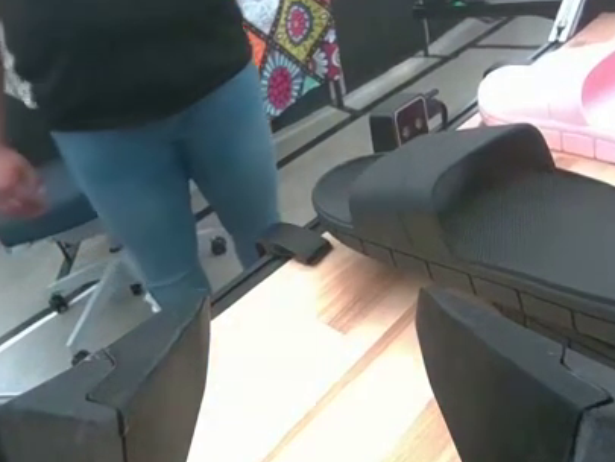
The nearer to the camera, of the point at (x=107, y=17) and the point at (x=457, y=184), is the point at (x=457, y=184).
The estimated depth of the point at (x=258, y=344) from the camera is 299 mm.
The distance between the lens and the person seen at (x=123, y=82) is 672 mm.
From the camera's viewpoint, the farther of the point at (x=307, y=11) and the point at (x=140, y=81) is the point at (x=307, y=11).
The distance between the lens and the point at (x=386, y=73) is 3198 mm.
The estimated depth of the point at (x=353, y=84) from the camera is 2969 mm.
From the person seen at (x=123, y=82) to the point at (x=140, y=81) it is 23 mm.
